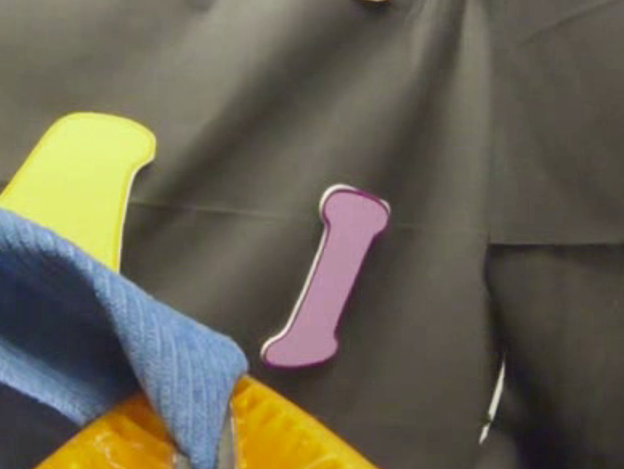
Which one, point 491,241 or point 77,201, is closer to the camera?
point 77,201

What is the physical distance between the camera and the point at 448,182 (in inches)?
33.24

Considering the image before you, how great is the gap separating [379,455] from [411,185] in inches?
19.48

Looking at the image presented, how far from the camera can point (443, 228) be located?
0.833 m

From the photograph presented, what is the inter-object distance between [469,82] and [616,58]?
0.297m

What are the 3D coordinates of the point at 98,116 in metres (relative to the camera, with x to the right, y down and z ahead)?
(-0.239, -0.149, 0.529)

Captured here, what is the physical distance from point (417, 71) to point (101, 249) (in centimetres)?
58.9

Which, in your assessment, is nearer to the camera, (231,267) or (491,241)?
(231,267)

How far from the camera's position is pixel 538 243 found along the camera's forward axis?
2.541 feet

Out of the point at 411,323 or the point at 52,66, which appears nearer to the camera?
the point at 52,66

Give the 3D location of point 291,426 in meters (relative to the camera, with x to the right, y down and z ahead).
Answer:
(-0.003, 0.051, 0.113)

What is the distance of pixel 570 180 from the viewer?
733mm

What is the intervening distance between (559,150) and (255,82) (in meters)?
0.497

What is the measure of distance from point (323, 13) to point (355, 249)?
0.393 meters

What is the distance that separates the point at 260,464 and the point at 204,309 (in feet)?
1.751

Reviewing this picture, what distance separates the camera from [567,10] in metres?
0.735

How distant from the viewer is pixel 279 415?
0.119 meters

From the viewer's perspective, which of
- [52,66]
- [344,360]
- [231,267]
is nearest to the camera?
[52,66]

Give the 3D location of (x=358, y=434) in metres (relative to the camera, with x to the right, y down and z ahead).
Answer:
(0.087, 0.356, 0.756)

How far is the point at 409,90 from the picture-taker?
2.596 ft

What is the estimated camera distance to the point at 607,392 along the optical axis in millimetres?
642

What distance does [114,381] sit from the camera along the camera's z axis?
0.132 meters

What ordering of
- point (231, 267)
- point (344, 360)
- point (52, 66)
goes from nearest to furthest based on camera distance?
point (52, 66) → point (231, 267) → point (344, 360)
